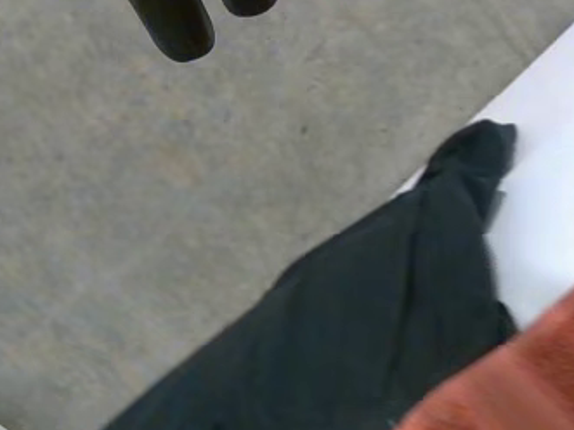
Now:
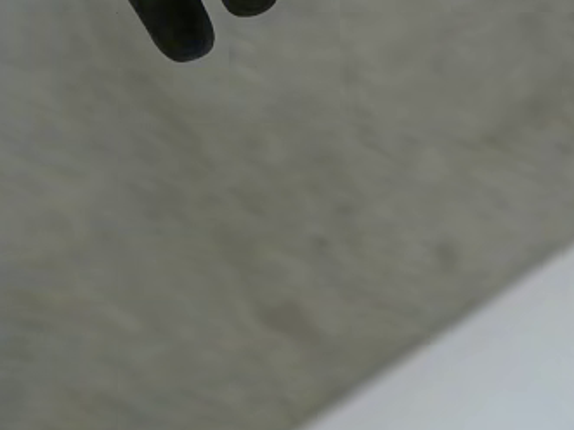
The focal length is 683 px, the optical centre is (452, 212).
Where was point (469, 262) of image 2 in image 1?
out of view
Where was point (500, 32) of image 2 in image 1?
out of view
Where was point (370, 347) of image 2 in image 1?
out of view
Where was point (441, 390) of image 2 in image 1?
out of view
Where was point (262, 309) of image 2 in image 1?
out of view
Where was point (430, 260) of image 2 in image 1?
out of view
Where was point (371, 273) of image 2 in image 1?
out of view
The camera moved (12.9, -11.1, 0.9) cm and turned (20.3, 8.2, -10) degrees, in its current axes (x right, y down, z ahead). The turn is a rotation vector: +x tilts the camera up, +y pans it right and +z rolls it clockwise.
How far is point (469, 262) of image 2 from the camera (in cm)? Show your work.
In image 1: out of view, so can't triangulate
Estimated depth ≈ 75.4 cm
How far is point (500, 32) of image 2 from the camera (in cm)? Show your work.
In image 1: out of view, so can't triangulate
Estimated depth ≈ 78.8 cm
